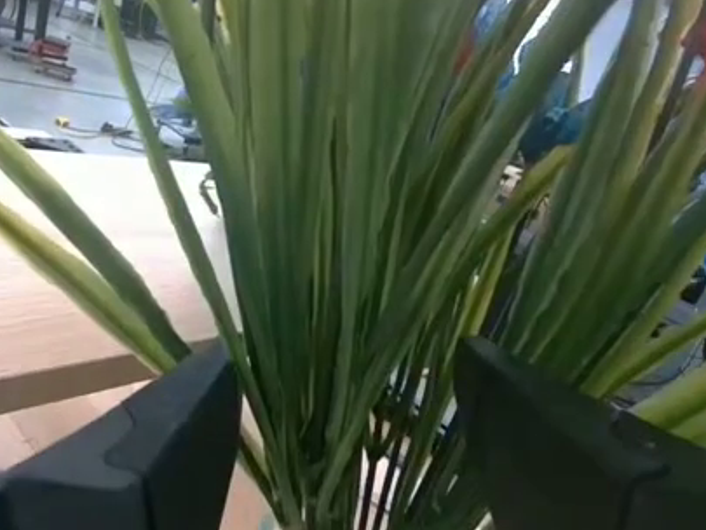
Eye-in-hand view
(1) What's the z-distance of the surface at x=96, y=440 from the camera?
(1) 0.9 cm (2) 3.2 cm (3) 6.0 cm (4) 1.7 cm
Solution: (3)
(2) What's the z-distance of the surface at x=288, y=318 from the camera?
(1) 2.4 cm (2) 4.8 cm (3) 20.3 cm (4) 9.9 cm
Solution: (4)
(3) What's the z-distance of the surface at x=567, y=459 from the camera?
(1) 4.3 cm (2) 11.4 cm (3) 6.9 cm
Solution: (3)
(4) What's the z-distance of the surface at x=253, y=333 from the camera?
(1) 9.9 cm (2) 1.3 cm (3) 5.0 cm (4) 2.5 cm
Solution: (1)
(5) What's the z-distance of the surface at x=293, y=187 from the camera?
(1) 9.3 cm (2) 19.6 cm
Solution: (1)
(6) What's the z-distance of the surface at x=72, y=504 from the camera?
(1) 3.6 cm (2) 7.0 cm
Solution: (1)
